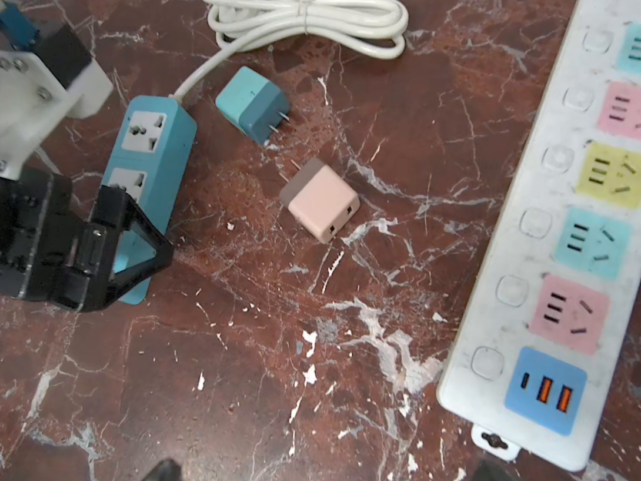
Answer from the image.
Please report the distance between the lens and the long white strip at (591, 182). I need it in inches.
Roughly 9.4 inches.

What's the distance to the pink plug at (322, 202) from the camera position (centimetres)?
That's 28.1 centimetres.

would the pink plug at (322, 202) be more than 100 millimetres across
nope

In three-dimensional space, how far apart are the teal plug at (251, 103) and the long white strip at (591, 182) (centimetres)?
The distance is about 24.2 centimetres.

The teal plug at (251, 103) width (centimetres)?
Somewhere near 5.3 centimetres.

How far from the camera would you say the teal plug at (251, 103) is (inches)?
Depth: 12.5 inches.

